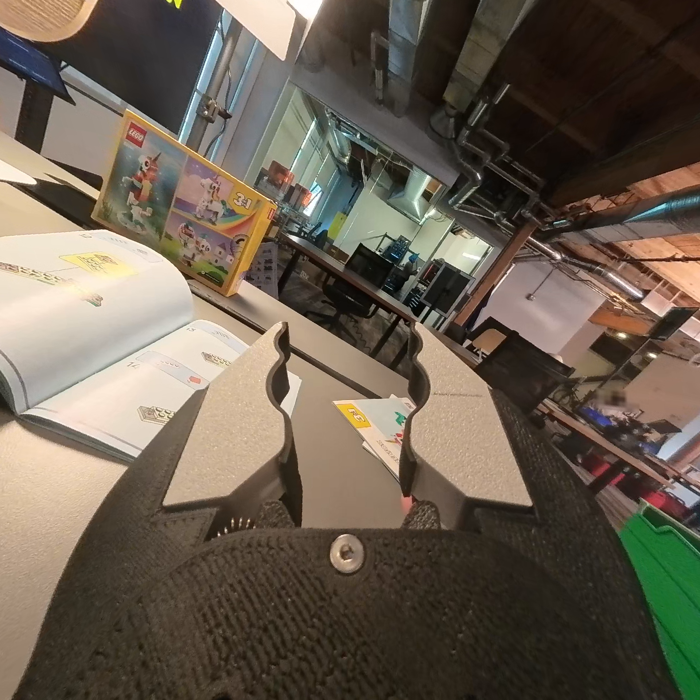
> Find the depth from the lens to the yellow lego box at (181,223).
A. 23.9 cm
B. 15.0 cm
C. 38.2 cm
C.
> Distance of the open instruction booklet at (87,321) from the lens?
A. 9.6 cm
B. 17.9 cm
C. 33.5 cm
B.
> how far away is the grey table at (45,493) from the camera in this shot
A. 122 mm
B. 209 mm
A.
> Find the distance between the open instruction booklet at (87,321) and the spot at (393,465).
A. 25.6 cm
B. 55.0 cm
A.
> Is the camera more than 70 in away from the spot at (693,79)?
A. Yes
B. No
A.
